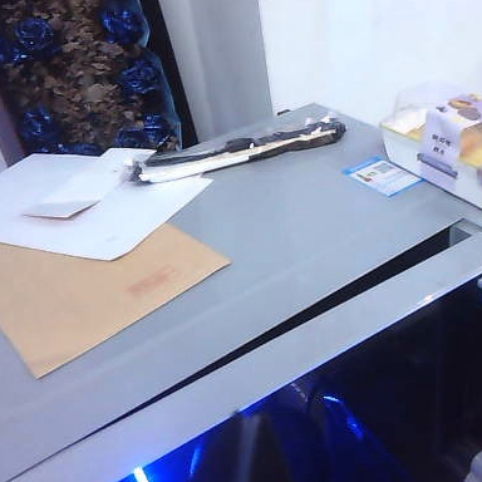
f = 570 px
From the tips of the fingers, how far forward along the approach axis is the brown envelope near column 68, row 281 in inches? Just the number.

10.3

How much lateral travel brings the tool tip in line with the brown envelope near column 68, row 281 in inches?

left 6.5

